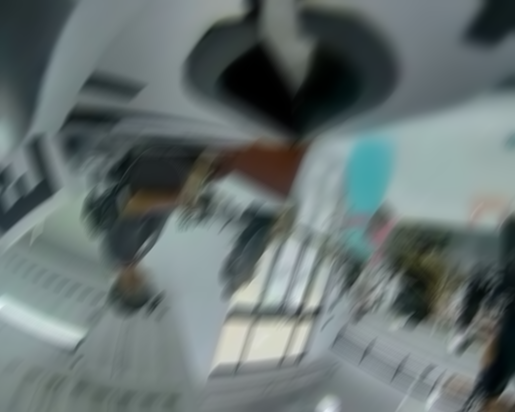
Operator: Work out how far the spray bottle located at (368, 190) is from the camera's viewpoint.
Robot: 24 centimetres.
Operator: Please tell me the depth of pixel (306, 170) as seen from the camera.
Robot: 156 centimetres.
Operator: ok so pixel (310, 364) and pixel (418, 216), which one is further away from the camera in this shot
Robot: Pixel (310, 364).
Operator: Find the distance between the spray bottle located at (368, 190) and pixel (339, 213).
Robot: 212 centimetres.
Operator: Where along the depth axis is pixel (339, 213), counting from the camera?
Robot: 216 centimetres.
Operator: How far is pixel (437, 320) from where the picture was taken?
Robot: 252 centimetres.
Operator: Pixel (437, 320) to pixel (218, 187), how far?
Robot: 598 centimetres.
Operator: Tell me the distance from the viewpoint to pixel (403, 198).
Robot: 36 centimetres.
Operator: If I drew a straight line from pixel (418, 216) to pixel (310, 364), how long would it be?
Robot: 675 centimetres.
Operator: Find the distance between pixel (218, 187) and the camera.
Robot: 122 centimetres.
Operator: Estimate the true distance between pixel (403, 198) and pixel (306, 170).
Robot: 125 centimetres.
